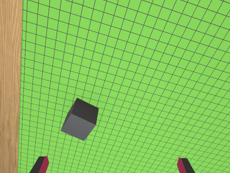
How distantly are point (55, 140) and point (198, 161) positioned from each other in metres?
0.249

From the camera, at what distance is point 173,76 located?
23.0 centimetres

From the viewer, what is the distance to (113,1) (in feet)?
0.615

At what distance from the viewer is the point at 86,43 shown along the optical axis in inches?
8.32

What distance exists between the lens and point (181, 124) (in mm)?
272

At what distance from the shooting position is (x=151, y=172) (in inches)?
13.13

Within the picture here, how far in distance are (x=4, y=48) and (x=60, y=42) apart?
99.5 cm

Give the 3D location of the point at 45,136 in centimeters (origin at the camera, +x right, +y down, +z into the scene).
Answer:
(-11.4, 8.3, 29.3)

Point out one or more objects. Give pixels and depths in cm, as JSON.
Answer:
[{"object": "block", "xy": [80, 119], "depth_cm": 22.6}]

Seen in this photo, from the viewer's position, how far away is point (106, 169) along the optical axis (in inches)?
13.08

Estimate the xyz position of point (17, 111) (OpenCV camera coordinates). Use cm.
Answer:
(-68.9, 18.0, 125.2)

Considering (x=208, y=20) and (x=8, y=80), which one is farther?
(x=8, y=80)

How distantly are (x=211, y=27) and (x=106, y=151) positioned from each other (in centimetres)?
24.0

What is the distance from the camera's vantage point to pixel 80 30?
8.00 inches

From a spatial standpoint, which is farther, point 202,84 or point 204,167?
point 204,167

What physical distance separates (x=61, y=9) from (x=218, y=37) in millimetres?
178

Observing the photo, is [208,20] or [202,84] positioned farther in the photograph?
[202,84]

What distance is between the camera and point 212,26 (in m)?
0.198
